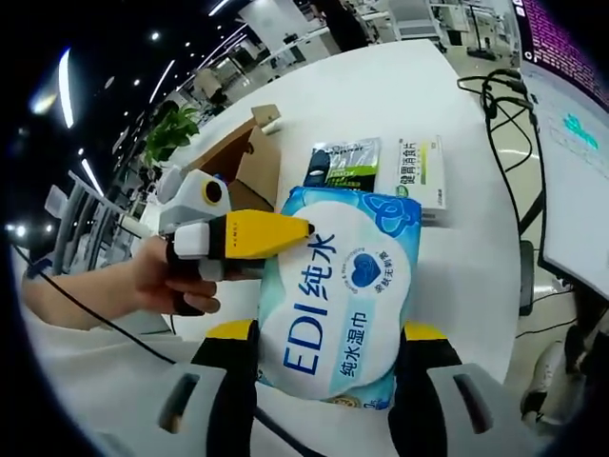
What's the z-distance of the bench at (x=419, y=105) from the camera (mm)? 285 mm.
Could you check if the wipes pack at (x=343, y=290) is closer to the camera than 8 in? Yes.
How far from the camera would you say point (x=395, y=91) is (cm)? 33.2 cm.
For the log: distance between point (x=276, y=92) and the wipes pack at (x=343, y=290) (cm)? 88.0 cm.
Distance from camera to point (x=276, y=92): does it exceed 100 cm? No.
